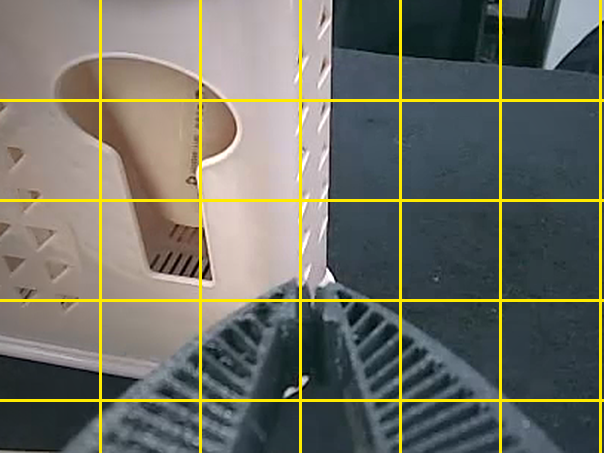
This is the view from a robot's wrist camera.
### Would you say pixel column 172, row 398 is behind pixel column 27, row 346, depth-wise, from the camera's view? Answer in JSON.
{"answer": false}

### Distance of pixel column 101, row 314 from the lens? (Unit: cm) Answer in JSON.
{"answer_cm": 24.9}

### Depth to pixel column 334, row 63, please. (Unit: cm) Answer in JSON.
{"answer_cm": 44.5}

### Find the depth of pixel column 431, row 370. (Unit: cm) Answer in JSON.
{"answer_cm": 10.6}

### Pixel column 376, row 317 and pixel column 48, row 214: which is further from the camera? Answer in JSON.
{"answer": "pixel column 48, row 214"}

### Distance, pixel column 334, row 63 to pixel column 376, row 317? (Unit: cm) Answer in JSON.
{"answer_cm": 34.8}

